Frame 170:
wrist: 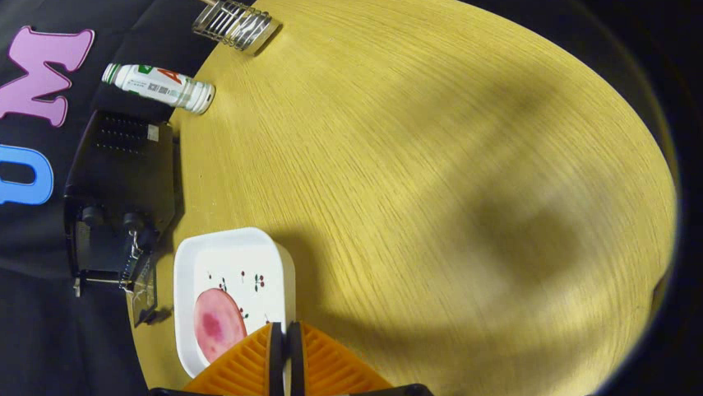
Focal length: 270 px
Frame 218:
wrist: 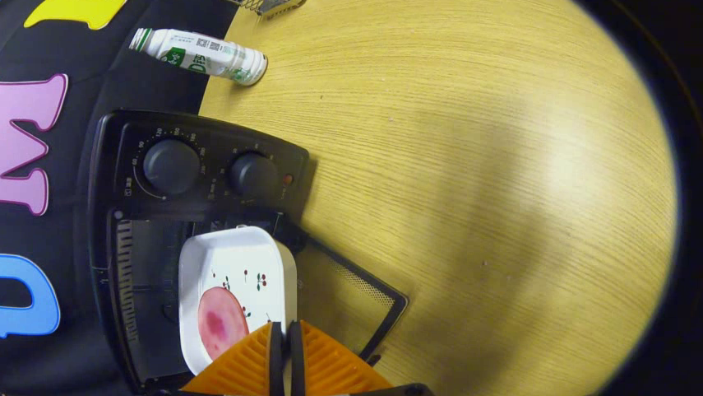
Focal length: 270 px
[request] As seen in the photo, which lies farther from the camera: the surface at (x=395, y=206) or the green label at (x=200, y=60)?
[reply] the green label at (x=200, y=60)
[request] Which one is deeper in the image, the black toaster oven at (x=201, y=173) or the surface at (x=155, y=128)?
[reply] the black toaster oven at (x=201, y=173)
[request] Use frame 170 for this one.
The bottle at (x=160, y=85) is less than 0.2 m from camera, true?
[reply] no
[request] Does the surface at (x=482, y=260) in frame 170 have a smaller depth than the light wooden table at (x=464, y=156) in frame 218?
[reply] yes
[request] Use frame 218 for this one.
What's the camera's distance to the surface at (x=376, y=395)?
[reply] 0.063 m
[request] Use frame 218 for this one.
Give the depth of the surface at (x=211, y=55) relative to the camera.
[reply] 0.263 m
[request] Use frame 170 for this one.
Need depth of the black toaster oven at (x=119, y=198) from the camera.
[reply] 0.263 m
